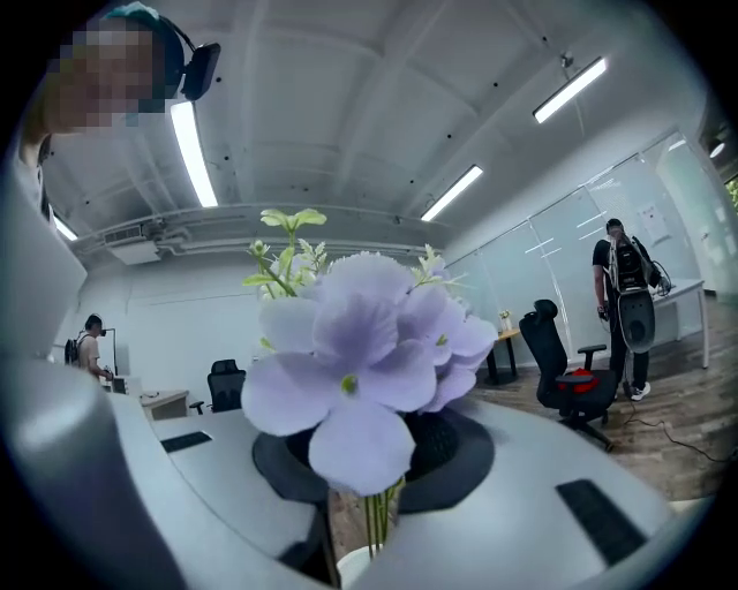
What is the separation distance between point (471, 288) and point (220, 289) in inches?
196.29

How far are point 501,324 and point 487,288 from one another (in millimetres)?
790

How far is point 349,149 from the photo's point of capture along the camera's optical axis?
2376mm

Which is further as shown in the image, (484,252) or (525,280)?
(484,252)

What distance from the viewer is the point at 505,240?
112.54 inches

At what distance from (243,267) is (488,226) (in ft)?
16.07

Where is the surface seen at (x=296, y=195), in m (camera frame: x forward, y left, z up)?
(3.020, 1.487, 2.013)

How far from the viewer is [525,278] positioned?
8.449ft

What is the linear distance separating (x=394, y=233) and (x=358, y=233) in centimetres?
98.8

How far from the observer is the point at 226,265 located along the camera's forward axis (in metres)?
2.63

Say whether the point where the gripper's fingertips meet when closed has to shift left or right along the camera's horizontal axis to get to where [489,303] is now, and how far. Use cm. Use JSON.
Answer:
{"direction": "right", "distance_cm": 244.4}

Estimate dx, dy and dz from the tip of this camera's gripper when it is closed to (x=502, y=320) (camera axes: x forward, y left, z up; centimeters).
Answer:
(271.0, -242.7, -39.2)

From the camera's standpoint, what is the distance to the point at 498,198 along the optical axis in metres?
2.83

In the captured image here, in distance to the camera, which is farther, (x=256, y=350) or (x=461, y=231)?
(x=461, y=231)

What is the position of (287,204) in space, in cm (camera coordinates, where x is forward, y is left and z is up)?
(240.9, 132.8, 145.6)

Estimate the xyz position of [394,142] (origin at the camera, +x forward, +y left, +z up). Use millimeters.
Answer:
(2353, -379, 2592)

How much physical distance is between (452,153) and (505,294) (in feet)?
9.20

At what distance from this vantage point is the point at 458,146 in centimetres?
230.1

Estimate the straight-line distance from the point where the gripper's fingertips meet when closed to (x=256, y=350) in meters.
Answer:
3.02

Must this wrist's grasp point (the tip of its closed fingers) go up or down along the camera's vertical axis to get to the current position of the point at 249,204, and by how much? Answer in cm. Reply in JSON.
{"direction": "up", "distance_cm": 144.4}

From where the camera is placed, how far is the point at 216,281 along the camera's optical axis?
2.47 meters

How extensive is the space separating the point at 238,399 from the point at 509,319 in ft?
14.29

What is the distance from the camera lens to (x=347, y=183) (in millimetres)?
3055

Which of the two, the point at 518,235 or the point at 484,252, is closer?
the point at 518,235

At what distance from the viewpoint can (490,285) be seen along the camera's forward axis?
3219 mm
